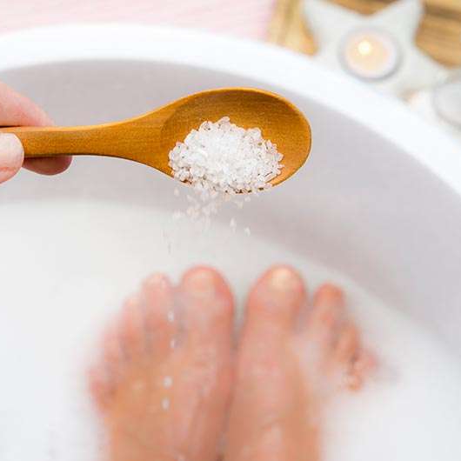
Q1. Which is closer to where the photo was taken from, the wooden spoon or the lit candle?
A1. The wooden spoon, I think.

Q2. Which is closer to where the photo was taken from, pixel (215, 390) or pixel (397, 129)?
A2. Pixel (397, 129), I think.

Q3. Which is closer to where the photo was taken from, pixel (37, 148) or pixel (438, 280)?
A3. Pixel (37, 148), I think.

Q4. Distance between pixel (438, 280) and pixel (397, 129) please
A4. 0.109 meters

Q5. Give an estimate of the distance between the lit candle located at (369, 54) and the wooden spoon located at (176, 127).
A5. About 0.243 meters.

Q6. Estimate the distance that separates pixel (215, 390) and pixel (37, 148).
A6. Roughly 0.274 meters.

